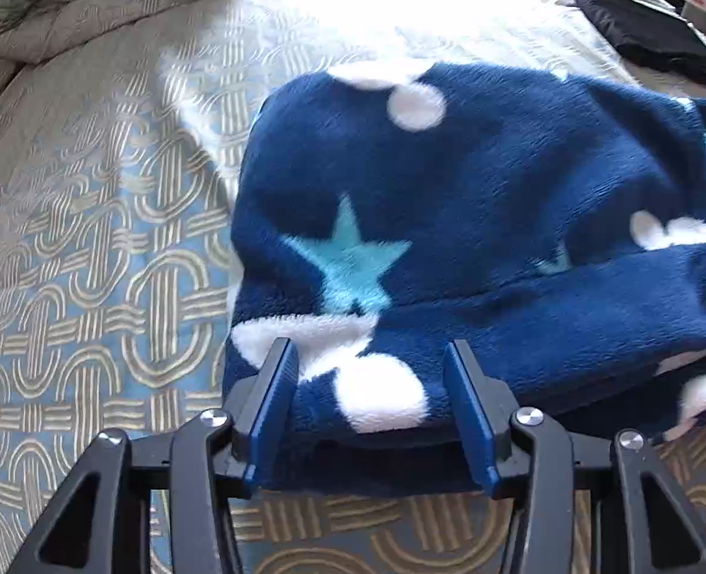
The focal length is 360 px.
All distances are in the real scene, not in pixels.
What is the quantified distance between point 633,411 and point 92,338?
0.30 metres

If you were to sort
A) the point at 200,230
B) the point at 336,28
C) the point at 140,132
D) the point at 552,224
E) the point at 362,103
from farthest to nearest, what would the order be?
the point at 336,28
the point at 140,132
the point at 200,230
the point at 362,103
the point at 552,224

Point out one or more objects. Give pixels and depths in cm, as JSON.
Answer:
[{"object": "bed", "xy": [90, 251], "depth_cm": 22.1}, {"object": "pants", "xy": [503, 240], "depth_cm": 14.2}]

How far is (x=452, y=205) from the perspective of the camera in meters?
0.15

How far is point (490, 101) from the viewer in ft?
0.52

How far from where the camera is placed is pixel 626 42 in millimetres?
262

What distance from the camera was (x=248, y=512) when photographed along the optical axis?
14.2 cm

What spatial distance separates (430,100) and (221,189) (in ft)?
0.48

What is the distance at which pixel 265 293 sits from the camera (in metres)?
0.14

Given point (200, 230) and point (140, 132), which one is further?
point (140, 132)

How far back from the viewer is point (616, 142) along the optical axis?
5.73 inches

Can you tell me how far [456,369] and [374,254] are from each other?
0.208 feet

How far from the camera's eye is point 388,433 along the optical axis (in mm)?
110

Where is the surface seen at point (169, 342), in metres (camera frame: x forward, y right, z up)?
(0.186, -0.104, -0.033)

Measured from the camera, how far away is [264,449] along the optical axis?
80 millimetres

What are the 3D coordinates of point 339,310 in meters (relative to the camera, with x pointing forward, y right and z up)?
(0.138, -0.005, -0.009)

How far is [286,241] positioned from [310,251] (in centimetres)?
1.2

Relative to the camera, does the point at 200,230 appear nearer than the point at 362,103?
No
